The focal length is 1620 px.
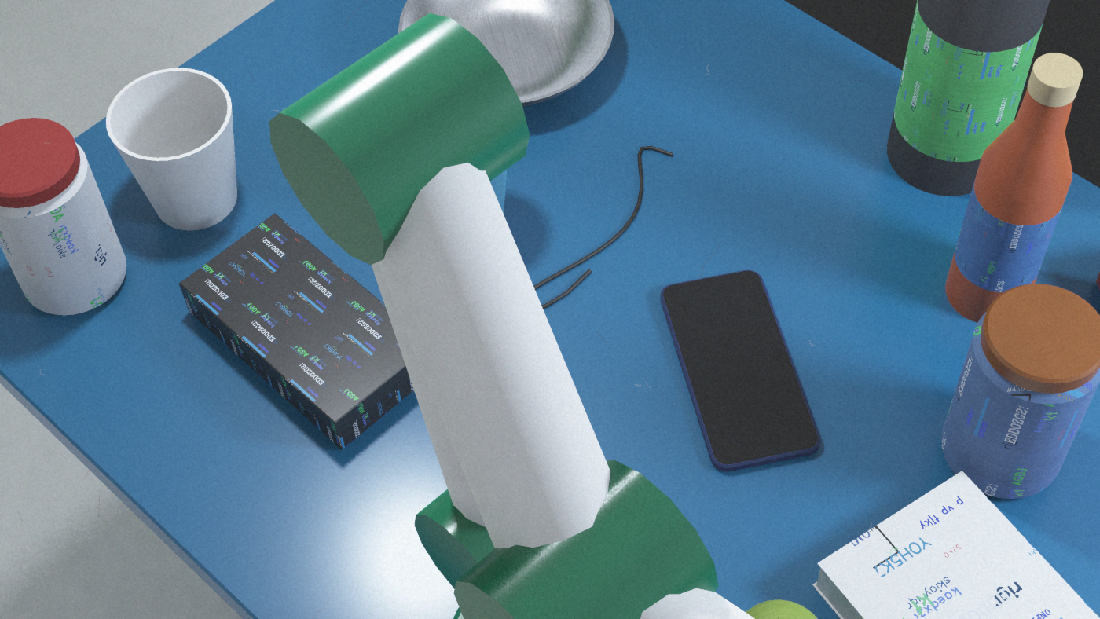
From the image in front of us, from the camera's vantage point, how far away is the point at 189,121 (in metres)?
1.25

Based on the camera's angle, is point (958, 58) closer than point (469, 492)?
No

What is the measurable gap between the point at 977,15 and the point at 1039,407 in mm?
278

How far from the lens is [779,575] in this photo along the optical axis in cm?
106.3

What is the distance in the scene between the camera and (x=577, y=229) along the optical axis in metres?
1.24

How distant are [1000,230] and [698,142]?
27.9 centimetres

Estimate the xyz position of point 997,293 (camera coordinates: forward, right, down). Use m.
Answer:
(1.143, 0.315, -0.011)

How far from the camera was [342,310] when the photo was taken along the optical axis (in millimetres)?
1153

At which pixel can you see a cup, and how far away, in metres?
[174, 129], 1.248 metres

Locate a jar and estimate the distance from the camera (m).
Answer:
(55, 220), 1.114 m

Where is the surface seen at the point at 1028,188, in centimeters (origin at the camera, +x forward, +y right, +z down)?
(105.6, 31.1, -7.8)

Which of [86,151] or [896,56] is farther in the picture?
[896,56]

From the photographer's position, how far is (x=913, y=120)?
1204mm

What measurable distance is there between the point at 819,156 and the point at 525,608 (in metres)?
0.72

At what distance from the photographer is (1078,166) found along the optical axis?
1.55m

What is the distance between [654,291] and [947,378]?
22.0cm

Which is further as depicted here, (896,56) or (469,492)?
(896,56)

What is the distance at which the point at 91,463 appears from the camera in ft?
3.72

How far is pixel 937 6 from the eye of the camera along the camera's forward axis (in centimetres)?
111.2
